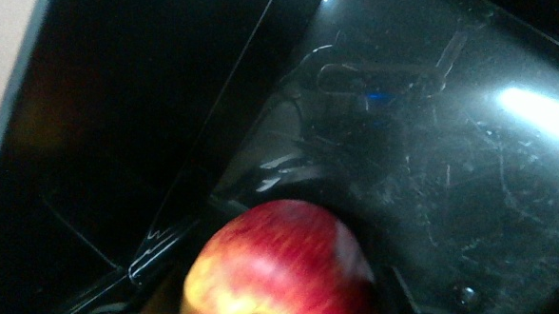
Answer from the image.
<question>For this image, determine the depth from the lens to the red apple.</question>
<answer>12.0 centimeters</answer>
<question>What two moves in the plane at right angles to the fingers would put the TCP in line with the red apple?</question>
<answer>Right: 0.3 centimeters / up: 2.0 centimeters</answer>
